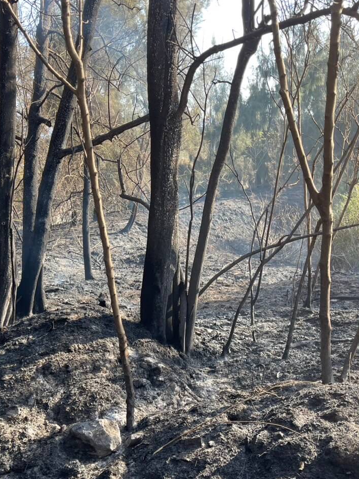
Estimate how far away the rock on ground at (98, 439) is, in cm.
292.8
